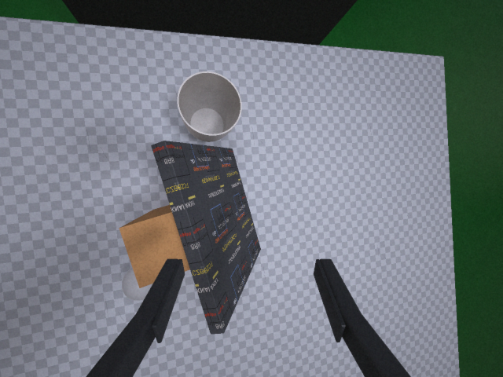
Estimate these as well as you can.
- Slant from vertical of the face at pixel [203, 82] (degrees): 3
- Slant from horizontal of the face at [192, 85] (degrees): 87
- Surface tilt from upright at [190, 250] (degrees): 61
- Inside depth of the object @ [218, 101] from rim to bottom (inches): 2.9
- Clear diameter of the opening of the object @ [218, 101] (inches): 2.4
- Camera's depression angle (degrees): 76
